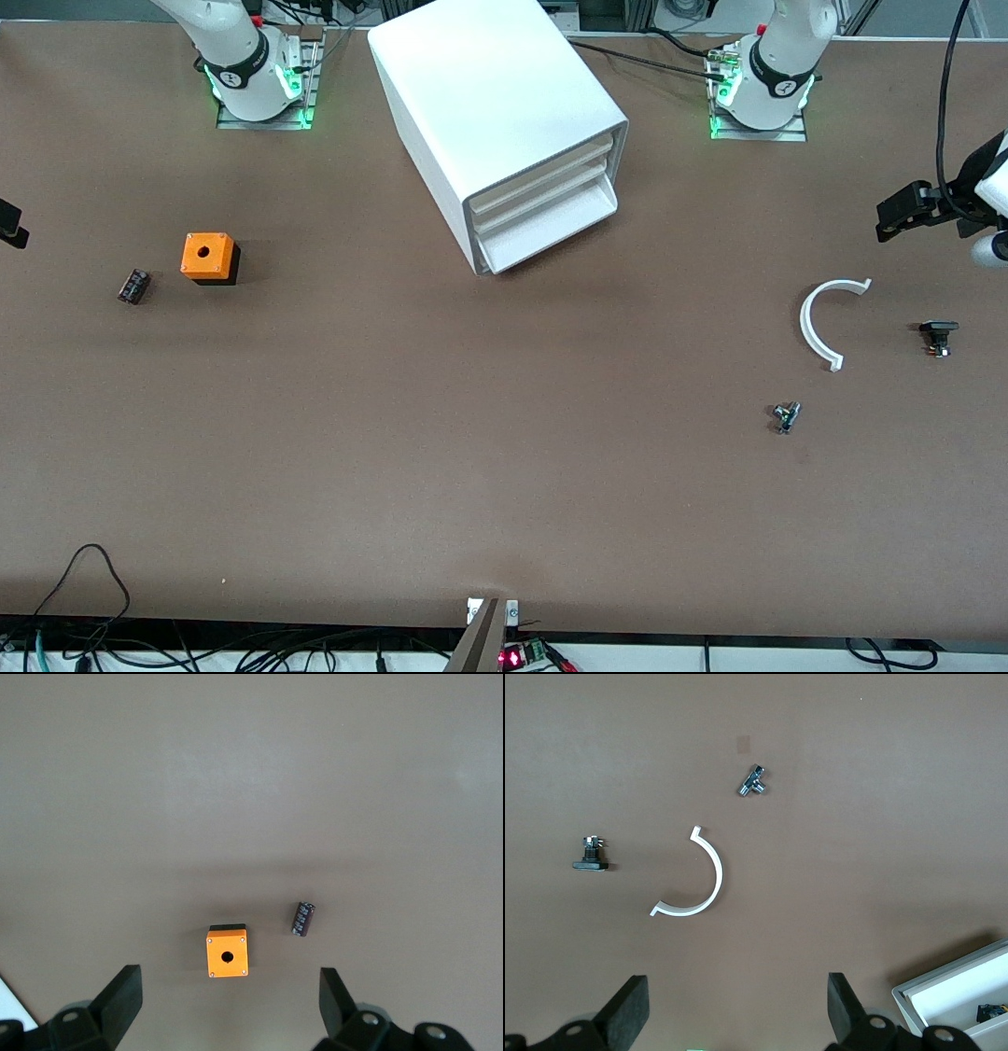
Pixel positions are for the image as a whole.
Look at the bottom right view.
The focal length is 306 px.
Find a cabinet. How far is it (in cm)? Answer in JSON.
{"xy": [945, 989], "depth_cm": 52.3}
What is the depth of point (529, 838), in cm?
57.4
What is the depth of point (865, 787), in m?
0.548
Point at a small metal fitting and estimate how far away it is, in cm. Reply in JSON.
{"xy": [754, 782], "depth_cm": 53.3}
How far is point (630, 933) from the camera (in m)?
0.611
